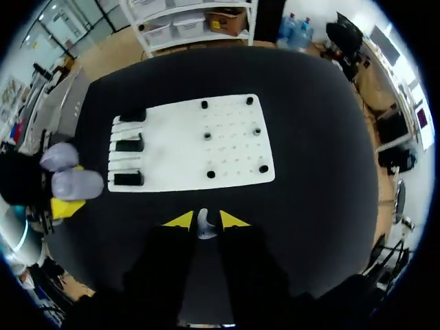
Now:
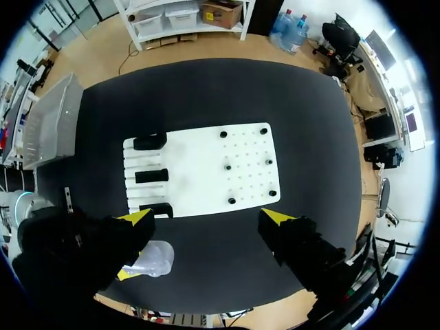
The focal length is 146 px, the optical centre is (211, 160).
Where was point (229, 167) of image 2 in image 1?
[209, 137]
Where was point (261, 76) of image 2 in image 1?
[250, 57]
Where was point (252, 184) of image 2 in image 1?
[237, 157]
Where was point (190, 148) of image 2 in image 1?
[170, 119]
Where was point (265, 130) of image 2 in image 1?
[251, 99]
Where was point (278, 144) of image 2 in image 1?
[269, 115]
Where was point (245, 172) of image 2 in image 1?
[228, 143]
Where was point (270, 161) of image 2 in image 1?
[258, 131]
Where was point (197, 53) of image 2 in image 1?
hidden
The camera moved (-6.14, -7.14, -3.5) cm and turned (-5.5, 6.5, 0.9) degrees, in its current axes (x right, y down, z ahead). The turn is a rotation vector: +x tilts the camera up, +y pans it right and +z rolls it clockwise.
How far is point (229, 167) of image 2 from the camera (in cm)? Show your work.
Match in image 1: (209, 137)
Lens distortion: small
With the camera's turn undone = (209, 137) rotated by (5.5, -6.5, -0.9) degrees = (192, 122)
Parallax in y = 122 − 167 = -45 px
Pixels from centre = 122 − 160 = -38 px
Depth = (focal length × move down − pixels from centre × move ahead) / parallax = (146 × (-7.14) − (-38) × (-3.5)) / (-45) = (-1042.44 − 133) / (-45) = -1175.44 / (-45) = 26.1 cm
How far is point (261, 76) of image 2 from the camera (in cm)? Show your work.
Match in image 1: (250, 57)
Lens distortion: too large to triangulate
Depth ≈ 29.2 cm
